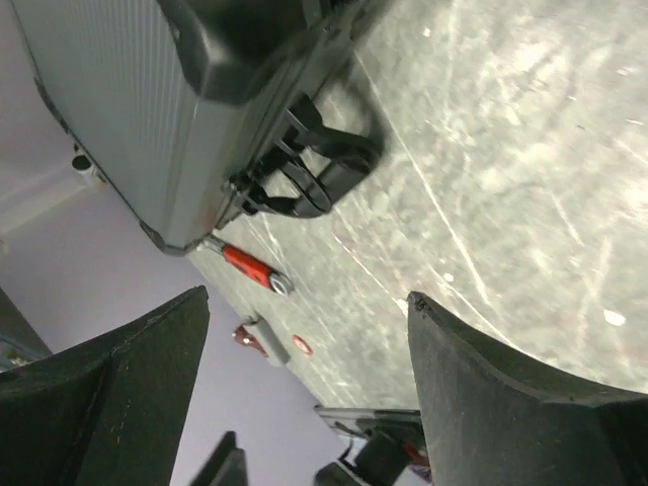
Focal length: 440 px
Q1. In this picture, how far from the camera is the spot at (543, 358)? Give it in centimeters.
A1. around 30.3 cm

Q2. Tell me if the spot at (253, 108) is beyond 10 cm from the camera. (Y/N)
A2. Y

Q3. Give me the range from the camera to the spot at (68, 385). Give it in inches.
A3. around 2.7 in

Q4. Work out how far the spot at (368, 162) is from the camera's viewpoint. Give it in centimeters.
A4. around 27.9 cm

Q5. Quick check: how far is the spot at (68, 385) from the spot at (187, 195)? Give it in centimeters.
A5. around 22.8 cm

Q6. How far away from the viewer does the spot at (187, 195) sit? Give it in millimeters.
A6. around 285 mm

